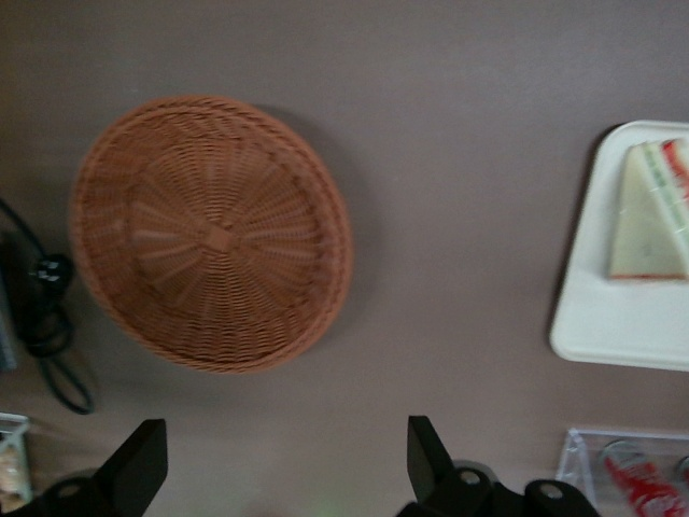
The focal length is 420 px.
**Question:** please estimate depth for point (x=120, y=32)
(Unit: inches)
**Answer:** Approx. 16in.

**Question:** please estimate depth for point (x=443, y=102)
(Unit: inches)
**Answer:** Approx. 16in.

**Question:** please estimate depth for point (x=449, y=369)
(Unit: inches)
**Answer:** Approx. 20in.

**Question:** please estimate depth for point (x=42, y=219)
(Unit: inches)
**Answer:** Approx. 19in.

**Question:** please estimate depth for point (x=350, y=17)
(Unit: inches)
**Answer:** Approx. 15in.

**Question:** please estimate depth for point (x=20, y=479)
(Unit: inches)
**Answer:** Approx. 23in.

